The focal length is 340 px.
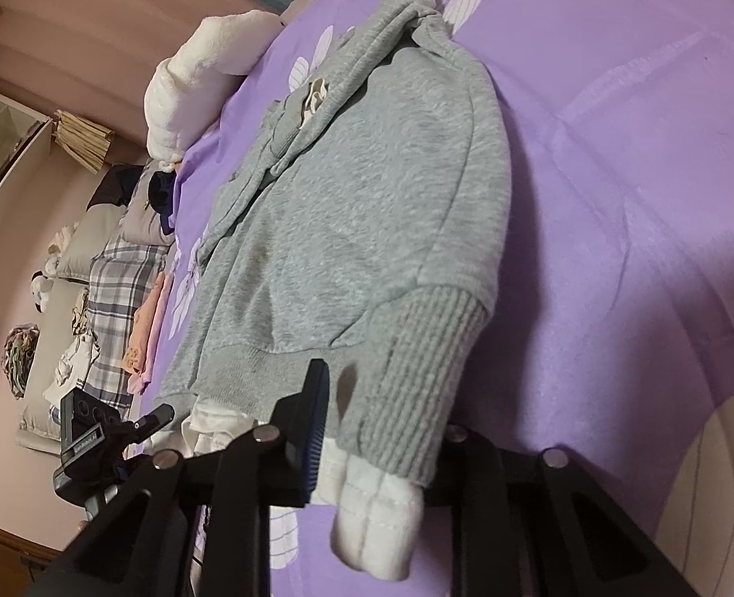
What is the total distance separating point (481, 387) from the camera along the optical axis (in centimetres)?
9.6

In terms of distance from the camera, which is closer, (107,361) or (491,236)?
(491,236)

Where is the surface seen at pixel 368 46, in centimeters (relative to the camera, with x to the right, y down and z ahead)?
(0.2, -19.0, 20.0)

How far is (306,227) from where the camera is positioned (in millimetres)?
219

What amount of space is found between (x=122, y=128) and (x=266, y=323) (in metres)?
1.90

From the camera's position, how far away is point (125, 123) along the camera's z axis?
1.26 meters

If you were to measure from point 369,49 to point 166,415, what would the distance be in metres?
0.35

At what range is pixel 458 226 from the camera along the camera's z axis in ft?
0.31

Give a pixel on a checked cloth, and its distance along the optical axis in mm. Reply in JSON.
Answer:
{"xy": [115, 300], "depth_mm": 878}

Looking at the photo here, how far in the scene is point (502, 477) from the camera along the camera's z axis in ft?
0.21

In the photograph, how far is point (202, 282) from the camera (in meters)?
0.37

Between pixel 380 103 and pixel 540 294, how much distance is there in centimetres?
15.8

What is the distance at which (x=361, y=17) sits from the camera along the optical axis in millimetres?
340

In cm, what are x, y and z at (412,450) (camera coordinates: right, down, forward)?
(1.0, 3.4, 7.0)

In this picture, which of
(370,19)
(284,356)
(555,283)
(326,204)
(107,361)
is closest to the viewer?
(555,283)

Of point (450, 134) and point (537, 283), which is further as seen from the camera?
point (450, 134)

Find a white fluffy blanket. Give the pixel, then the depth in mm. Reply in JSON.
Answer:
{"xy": [196, 75], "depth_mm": 493}

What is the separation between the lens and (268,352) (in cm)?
18.6

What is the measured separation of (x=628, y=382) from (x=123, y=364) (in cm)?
92.8
